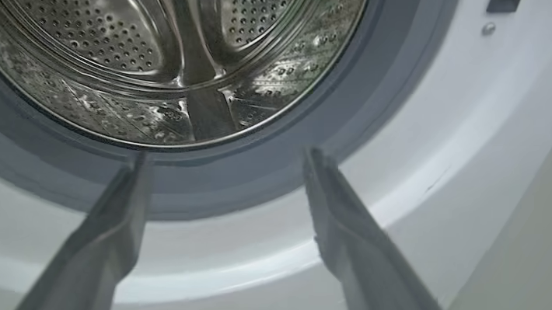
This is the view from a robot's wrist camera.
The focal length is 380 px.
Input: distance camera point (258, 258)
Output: About 36.5 centimetres from the camera.
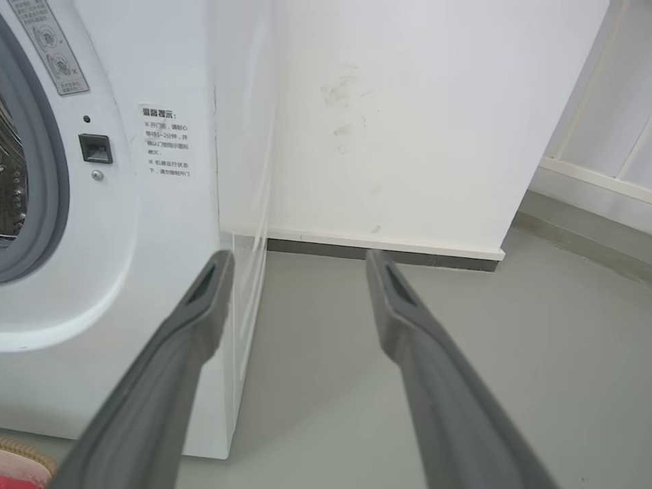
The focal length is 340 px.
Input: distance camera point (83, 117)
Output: About 23.4 centimetres from the camera.
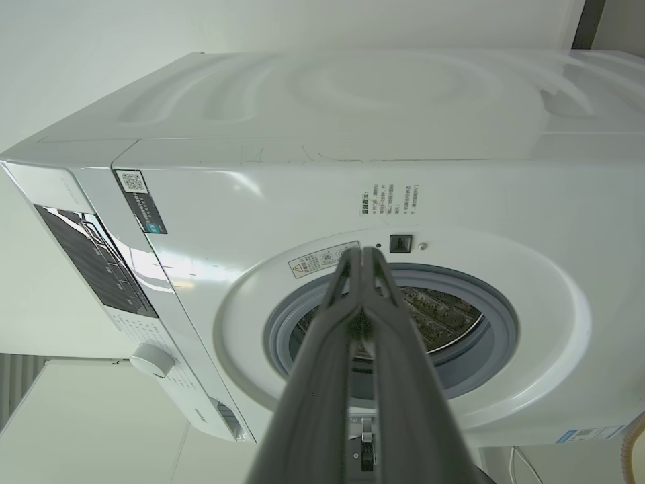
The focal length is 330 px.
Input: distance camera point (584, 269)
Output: About 30.4 centimetres from the camera.
